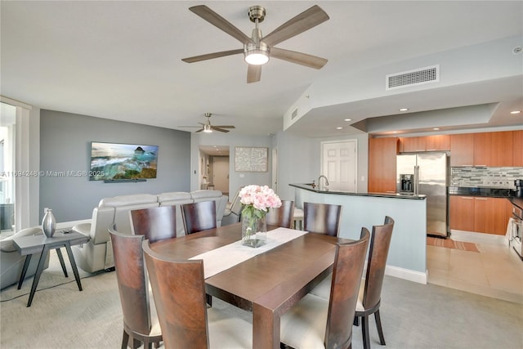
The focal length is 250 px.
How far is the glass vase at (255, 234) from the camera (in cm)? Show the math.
Edge pixels: (254, 217), (254, 247)
Physical span ≈ 23.4 cm
Span in the image = 247 - 217 = 30 px
Distance from the camera = focal length · physical span / span in the image = 250 · 23.4 / 30 = 195.0 cm
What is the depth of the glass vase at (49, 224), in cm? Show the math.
Edge pixels: (48, 207), (48, 238)
Physical span ≈ 30.7 cm
Span in the image = 238 - 207 = 31 px
Distance from the camera = focal length · physical span / span in the image = 250 · 30.7 / 31 = 247.6 cm
